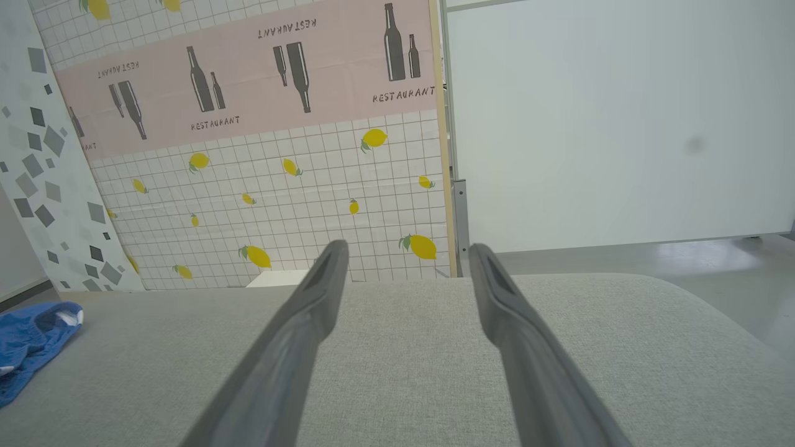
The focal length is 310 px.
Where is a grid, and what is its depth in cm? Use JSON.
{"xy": [299, 216], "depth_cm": 102.5}
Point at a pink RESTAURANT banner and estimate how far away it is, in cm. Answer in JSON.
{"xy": [318, 63], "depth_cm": 86.0}
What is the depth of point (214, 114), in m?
0.950
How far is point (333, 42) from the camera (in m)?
0.838
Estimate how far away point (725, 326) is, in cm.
31.0
